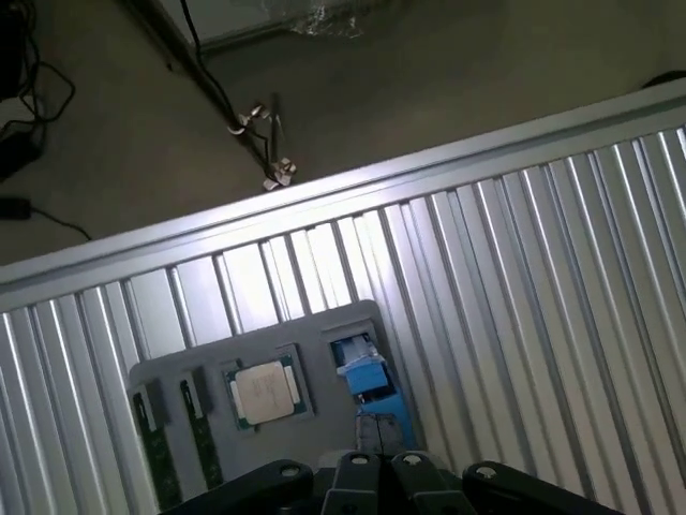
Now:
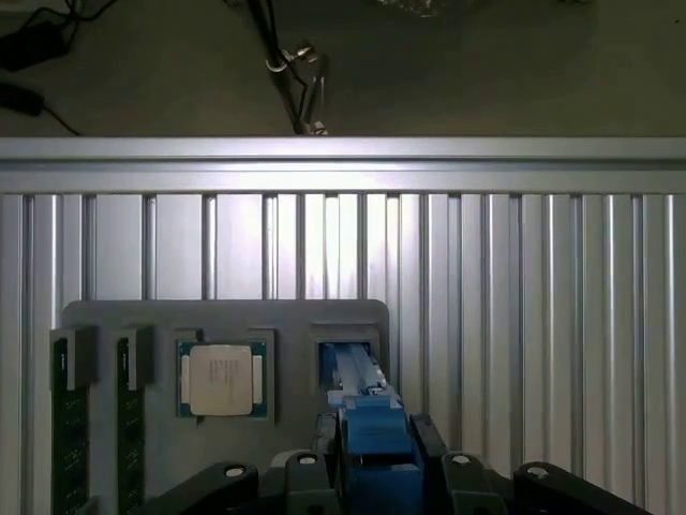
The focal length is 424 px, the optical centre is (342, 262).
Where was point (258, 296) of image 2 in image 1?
[275, 321]
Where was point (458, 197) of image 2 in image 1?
[407, 204]
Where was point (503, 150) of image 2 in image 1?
[431, 158]
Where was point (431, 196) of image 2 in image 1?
[386, 209]
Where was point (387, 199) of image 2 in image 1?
[353, 219]
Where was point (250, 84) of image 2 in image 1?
[213, 137]
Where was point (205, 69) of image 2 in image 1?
[169, 135]
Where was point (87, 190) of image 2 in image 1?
[121, 277]
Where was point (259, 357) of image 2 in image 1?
[289, 367]
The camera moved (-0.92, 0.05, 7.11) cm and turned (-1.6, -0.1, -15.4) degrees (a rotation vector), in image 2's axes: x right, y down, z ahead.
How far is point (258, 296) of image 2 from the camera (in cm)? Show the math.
In image 1: (275, 321)
Lens distortion: small
With the camera's turn undone = (275, 321) rotated by (1.6, 0.1, 15.4) degrees = (264, 289)
Disparity in y = 289 - 296 = -7 px, too small to triangulate
Depth by eye: about 27.1 cm
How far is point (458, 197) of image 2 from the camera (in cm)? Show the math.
In image 1: (407, 204)
Lens distortion: small
With the camera's turn undone = (407, 204) rotated by (1.6, 0.1, 15.4) degrees = (423, 212)
Disparity in x = 423 - 458 = -35 px
Pixels from centre = 423 - 342 = 81 px
Depth = (focal length * move right - pixels from centre * move ahead) / disparity = (424 * (-0.92) - 81 * 7.11) / (-35) = (-390.08 - 575.91) / (-35) = -965.99 / (-35) = 27.6 cm
